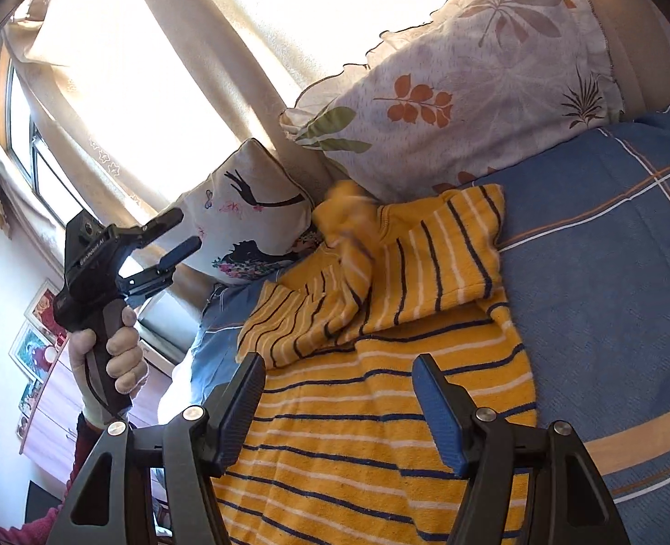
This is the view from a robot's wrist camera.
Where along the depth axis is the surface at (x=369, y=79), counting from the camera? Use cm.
I'd say 29 centimeters.

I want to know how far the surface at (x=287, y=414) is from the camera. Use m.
0.27 meters from the camera.

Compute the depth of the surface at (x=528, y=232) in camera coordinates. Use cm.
About 23 centimeters from the camera.

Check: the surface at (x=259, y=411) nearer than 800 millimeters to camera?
yes

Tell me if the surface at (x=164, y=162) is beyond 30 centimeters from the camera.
yes

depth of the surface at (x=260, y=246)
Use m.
0.50 meters or so.

